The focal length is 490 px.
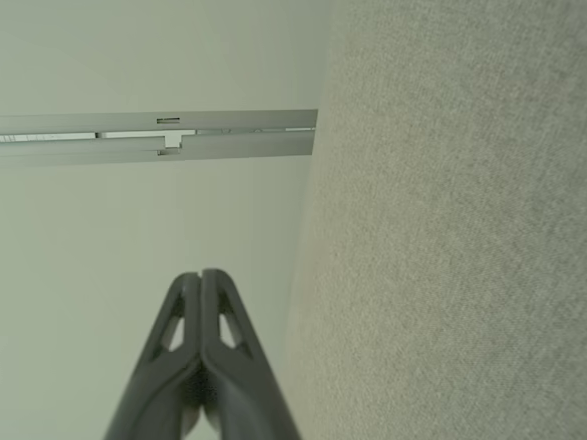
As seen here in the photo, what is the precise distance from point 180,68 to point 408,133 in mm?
489

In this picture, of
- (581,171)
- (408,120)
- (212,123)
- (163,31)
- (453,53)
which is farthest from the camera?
(212,123)

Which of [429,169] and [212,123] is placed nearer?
[429,169]

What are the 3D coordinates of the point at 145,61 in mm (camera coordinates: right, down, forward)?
(-200, -217, 659)

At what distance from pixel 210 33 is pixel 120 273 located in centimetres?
40.2

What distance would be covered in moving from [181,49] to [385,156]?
1.523 ft

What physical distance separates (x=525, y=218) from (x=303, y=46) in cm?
57.4

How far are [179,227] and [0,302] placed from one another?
32.9cm

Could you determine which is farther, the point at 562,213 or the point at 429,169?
the point at 429,169

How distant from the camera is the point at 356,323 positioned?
1.103 ft

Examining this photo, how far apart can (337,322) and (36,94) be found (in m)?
0.52

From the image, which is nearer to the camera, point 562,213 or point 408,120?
point 562,213

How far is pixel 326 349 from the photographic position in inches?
15.86

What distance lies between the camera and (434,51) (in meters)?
0.25

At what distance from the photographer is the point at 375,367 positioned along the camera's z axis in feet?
1.01

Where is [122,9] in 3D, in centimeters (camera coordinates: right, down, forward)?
(-21.9, -27.4, 62.0)

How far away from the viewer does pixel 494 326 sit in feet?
0.69

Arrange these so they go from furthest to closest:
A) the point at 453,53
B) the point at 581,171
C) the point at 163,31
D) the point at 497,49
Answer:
the point at 163,31, the point at 453,53, the point at 497,49, the point at 581,171

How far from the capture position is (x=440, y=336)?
0.801ft

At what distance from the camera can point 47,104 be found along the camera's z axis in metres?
0.64

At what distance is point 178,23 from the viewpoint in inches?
25.60

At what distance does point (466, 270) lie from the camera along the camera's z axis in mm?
227

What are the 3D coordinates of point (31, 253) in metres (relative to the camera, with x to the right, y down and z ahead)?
(-0.417, 0.053, 0.727)
